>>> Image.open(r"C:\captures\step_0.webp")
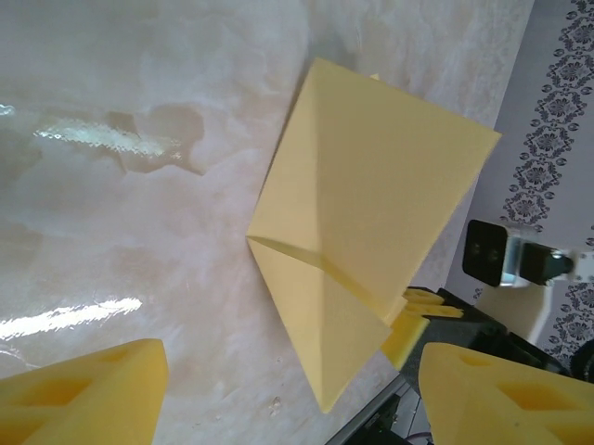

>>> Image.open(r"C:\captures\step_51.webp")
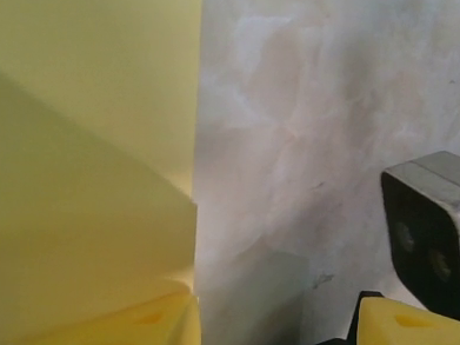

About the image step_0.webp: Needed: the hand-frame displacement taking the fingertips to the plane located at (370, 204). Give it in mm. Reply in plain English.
To get to the plane located at (370, 204): 35 millimeters to the right, 6 millimeters up and 88 millimeters forward.
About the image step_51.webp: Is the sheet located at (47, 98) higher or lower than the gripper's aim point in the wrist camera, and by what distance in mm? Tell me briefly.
Target offset 45 millimeters up.
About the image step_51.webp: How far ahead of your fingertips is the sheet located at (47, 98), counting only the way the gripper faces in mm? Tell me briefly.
6 millimeters forward.
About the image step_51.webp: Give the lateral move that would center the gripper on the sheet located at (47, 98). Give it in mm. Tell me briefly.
That's 40 millimeters to the left.
